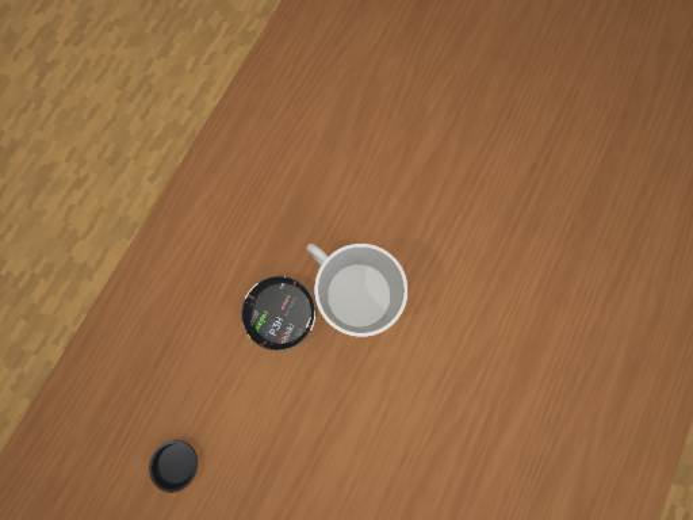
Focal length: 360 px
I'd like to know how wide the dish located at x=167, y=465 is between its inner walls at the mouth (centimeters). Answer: Approx. 5.2 cm.
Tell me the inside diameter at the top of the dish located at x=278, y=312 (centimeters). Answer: Approx. 9.2 cm.
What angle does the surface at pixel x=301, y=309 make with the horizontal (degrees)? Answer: Approx. 0 deg.
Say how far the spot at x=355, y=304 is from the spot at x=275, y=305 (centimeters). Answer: Approx. 10.7 cm.
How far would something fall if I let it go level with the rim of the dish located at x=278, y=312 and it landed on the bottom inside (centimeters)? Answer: Approx. 2.1 cm.
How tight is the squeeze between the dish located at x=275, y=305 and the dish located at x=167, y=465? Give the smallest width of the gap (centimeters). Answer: Approx. 14.7 cm.
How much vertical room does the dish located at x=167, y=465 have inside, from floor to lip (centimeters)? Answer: Approx. 0.9 cm.
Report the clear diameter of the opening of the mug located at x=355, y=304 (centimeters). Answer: Approx. 9.2 cm.
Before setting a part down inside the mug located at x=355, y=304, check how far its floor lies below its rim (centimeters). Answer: Approx. 9.3 cm.
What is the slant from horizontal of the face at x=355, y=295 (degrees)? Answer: Approx. 0 deg.
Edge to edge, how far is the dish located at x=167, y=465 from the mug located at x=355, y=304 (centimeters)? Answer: Approx. 23.3 cm.
